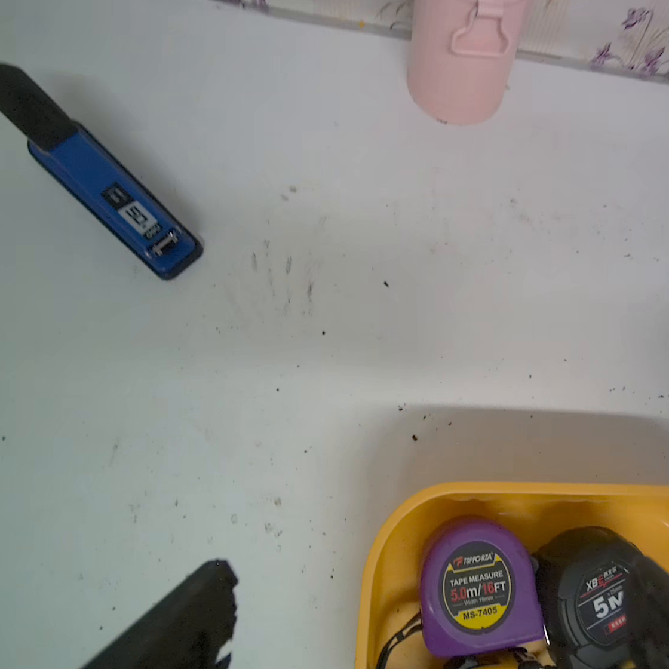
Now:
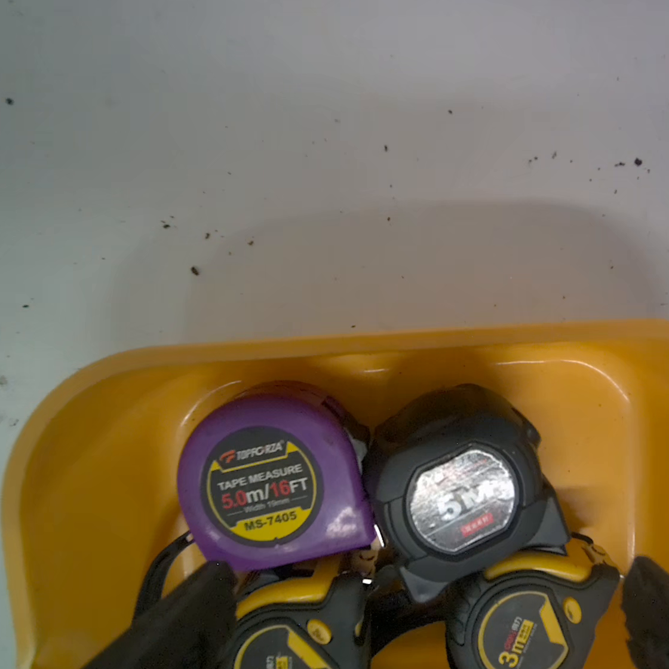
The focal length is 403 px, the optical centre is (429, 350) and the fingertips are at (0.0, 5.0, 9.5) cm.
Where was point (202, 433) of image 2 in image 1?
[444, 543]
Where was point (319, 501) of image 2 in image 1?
[512, 600]
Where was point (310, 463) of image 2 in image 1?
[508, 570]
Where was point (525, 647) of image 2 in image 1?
out of view
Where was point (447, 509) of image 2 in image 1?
[599, 608]
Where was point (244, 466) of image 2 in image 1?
[467, 569]
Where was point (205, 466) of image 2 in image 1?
[443, 567]
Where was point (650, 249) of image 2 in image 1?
out of view
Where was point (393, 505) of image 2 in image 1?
[567, 602]
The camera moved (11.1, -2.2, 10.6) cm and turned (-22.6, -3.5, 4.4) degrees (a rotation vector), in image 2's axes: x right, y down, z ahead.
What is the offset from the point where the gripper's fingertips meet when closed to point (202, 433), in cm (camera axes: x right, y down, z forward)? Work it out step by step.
Same point in image 1: (444, 543)
Lens distortion: small
Corrected for the turn = (444, 543) rotated by (22.6, 3.5, -4.4) degrees = (474, 369)
Parallax in x = 474 − 202 = 272 px
Pixels from centre = 474 − 429 = 45 px
Depth = (focal length × move right − pixels from centre × move ahead) ÷ parallax = (403 × 11.1 − 45 × 10.6) ÷ 272 = (4473.3 − 477) ÷ 272 = 3996.3 ÷ 272 = 14.7 cm
Right of the camera ≈ -8.3 cm
Down from the camera ≈ 2.8 cm
Offset = (right, down, depth) − fingertips = (-8.3, 2.8, 14.7) − (0.0, 5.0, 9.5) = (-8.3, -2.2, 5.2) cm
Would closing now pinch that exact spot? no
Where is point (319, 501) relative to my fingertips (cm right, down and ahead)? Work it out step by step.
Same point in image 1: (512, 600)
Lens distortion: small
Corrected for the turn = (512, 600) rotated by (22.6, 3.5, -4.4) degrees = (536, 411)
Parallax in x = 536 − 319 = 217 px
Pixels from centre = 536 − 429 = 107 px
Depth = (focal length × move right − pixels from centre × move ahead) ÷ parallax = (403 × 11.1 − 107 × 10.6) ÷ 217 = (4473.3 − 1134.2) ÷ 217 = 3339.1 ÷ 217 = 15.4 cm
Right of the camera ≈ -4.2 cm
Down from the camera ≈ 5.4 cm
Offset = (right, down, depth) − fingertips = (-4.2, 5.4, 15.4) − (0.0, 5.0, 9.5) = (-4.2, 0.4, 5.9) cm
Would closing now pinch that exact spot? no
